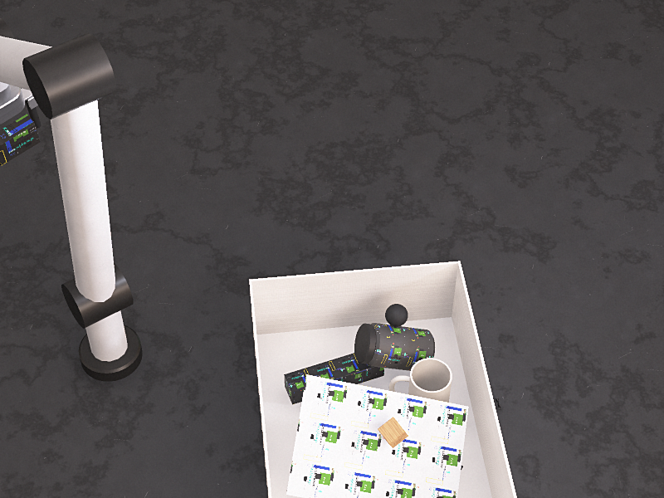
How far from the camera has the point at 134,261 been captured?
2528 millimetres

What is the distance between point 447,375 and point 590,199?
2.099 feet

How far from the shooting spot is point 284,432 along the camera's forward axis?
2.255m

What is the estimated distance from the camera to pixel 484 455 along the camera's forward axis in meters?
2.207

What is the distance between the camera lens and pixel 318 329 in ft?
7.909

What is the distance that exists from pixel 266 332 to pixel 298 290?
14.0cm

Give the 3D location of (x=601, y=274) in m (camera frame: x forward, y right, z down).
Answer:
(2.508, 0.554, 0.052)

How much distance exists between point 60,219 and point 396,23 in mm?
991

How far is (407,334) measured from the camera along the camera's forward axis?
2.265 metres

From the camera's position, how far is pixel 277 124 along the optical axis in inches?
110.18

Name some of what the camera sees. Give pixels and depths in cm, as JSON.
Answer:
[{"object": "jar", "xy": [393, 346], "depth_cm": 224.5}]

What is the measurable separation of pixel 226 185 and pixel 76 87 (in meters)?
1.006

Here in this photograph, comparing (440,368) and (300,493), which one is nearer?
(300,493)

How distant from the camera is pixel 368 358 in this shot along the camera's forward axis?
2243 millimetres

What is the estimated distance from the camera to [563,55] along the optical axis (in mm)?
2958

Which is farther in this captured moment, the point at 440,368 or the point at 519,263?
the point at 519,263

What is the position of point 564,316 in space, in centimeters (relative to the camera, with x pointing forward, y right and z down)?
(243.6, 46.5, 13.5)

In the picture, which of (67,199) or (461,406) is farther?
(461,406)
